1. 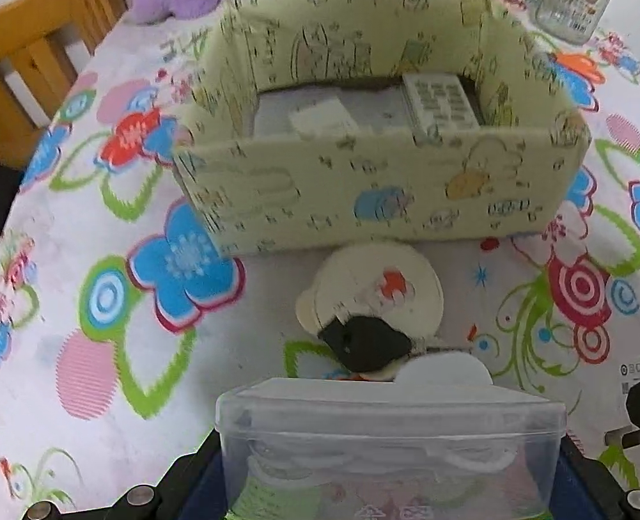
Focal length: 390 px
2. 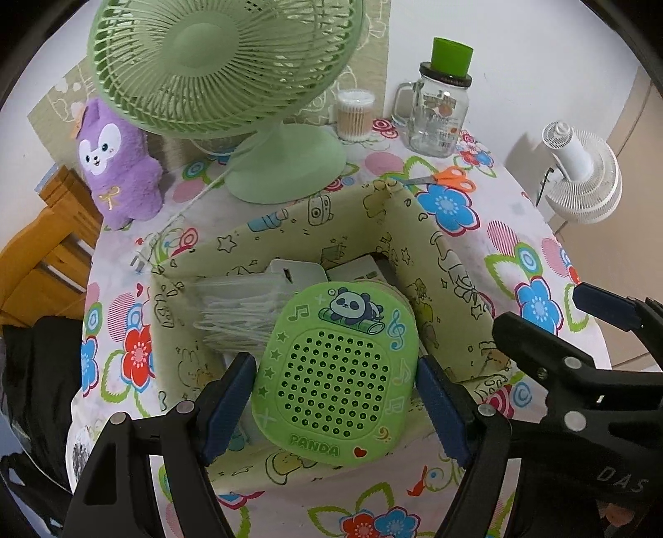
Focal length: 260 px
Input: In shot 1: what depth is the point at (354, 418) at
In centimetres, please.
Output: roughly 8.5 cm
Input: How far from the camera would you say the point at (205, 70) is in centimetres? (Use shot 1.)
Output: roughly 18.6 cm
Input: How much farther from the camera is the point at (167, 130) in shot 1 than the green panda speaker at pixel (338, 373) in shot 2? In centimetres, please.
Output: 19.3 cm
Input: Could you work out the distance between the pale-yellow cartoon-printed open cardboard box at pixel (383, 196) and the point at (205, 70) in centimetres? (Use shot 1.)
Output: roughly 11.7 cm
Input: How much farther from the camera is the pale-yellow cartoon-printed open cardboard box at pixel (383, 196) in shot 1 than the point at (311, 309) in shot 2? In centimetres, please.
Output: 6.3 cm
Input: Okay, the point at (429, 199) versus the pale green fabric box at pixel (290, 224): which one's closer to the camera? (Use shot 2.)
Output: the pale green fabric box at pixel (290, 224)
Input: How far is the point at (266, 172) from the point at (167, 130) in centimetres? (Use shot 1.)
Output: roughly 18.8 cm
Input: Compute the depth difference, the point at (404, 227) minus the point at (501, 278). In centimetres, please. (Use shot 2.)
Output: roughly -6.5 cm
